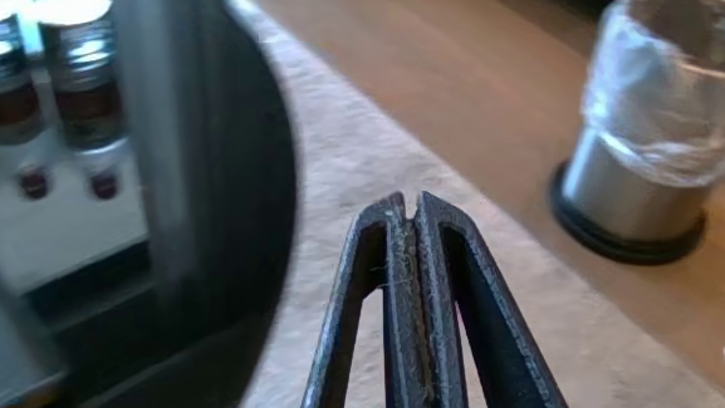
Please give distance of the surface at x=498, y=89 from the surface at x=119, y=40. Measure in inches. Answer in JSON.
Answer: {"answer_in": 35.3}
please estimate depth for the surface at x=642, y=129
Measure in inches. Answer in JSON.
Answer: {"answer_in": 39.3}
How far is it from the surface at x=37, y=75 over to the surface at x=720, y=193, in inches? Answer in JSON.
Answer: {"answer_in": 40.9}
Camera distance of the surface at x=720, y=193, in inches? Answer in JSON.
Answer: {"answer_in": 50.3}
Give the 3D distance separating the surface at x=303, y=104 and the surface at x=642, y=129. Measure in inches. Answer in JSON.
Answer: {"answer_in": 22.1}
Which has the larger distance to the camera, the surface at x=498, y=89 or the surface at x=37, y=75? Answer in JSON.
Answer: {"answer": "surface at x=498, y=89"}
What's the depth of the surface at x=119, y=40 in this frame, in inches? Answer in JSON.
Answer: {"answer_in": 25.6}
quick q: the surface at x=254, y=142 farther from cam than the surface at x=303, y=104? Answer in JSON.
Answer: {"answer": false}
